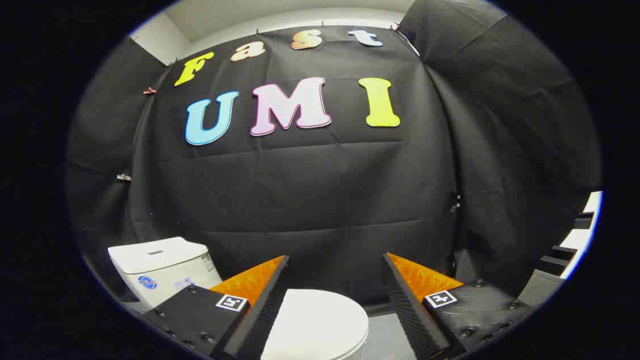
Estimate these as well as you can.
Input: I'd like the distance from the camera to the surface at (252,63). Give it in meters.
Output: 0.829 m
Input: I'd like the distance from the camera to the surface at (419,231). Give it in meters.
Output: 0.714 m
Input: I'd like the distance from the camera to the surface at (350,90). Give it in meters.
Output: 0.792 m
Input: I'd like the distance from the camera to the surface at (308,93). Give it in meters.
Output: 0.794 m
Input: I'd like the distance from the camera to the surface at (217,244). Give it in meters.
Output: 0.717 m
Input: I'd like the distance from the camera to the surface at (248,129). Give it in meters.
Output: 0.779 m
